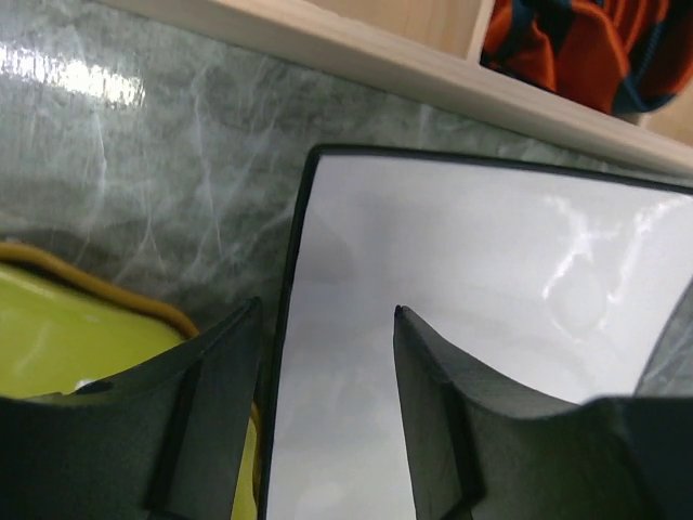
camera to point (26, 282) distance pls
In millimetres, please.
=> about 113 millimetres
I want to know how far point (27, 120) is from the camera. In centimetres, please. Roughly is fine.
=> about 13 centimetres
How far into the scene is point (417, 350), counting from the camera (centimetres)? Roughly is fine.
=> about 10 centimetres
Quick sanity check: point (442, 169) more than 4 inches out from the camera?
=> yes
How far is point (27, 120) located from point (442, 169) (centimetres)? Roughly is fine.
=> about 15 centimetres
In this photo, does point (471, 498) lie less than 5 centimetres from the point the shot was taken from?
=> no
